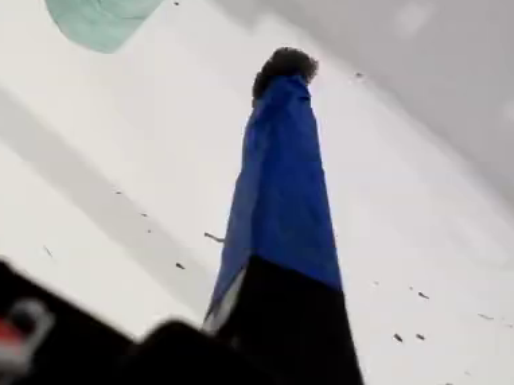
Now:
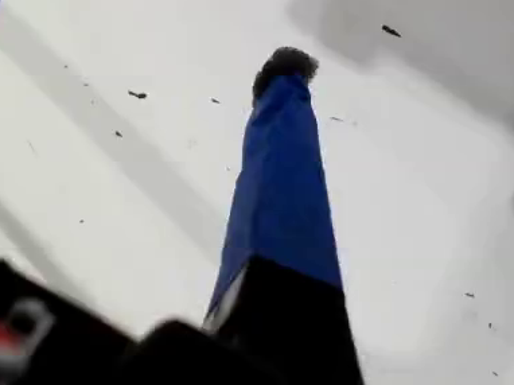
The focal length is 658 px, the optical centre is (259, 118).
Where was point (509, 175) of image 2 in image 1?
out of view
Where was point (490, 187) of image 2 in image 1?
out of view
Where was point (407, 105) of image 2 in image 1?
out of view
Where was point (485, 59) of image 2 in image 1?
out of view
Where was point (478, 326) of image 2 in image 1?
out of view
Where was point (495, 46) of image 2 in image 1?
out of view
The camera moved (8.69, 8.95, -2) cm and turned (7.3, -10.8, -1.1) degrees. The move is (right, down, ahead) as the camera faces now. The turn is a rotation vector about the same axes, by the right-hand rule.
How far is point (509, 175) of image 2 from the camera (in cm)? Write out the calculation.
Match in image 1: out of view, so can't triangulate
Estimated depth: about 19.2 cm
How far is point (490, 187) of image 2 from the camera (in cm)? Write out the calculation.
Match in image 1: out of view, so can't triangulate
Estimated depth: about 19.8 cm
